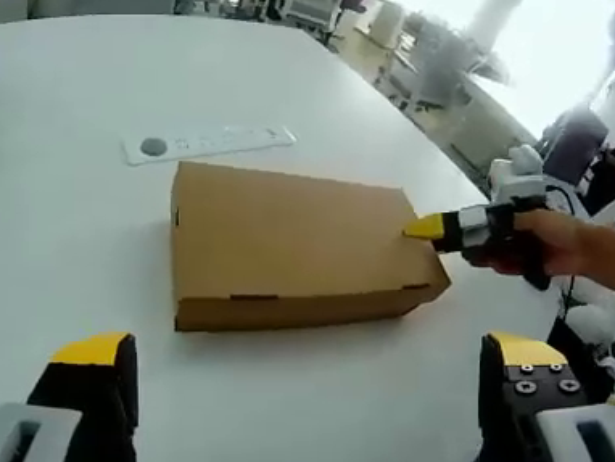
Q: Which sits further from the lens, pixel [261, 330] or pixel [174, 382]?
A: Pixel [261, 330].
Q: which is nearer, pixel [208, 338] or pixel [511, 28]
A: Pixel [208, 338].
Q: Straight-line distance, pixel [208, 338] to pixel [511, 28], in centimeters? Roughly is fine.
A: About 475 centimetres.
